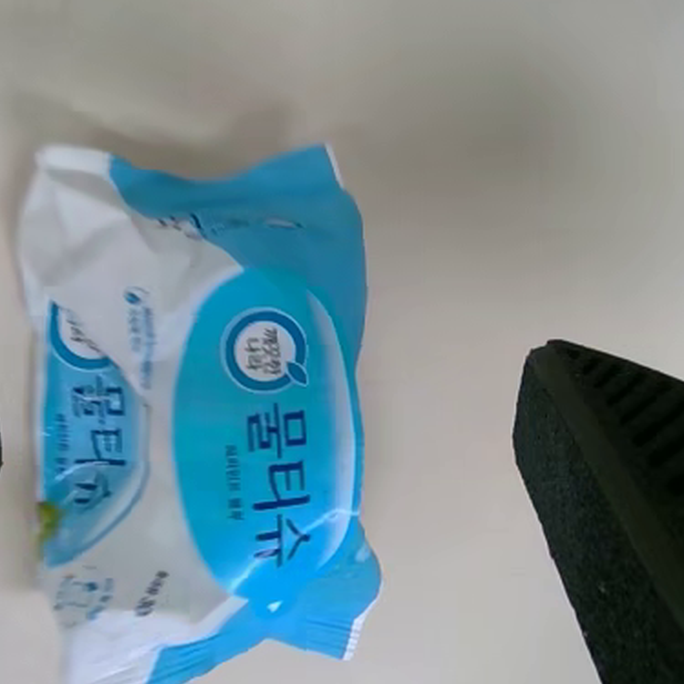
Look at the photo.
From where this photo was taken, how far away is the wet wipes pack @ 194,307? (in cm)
15.1cm
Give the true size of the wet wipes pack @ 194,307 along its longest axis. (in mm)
115mm
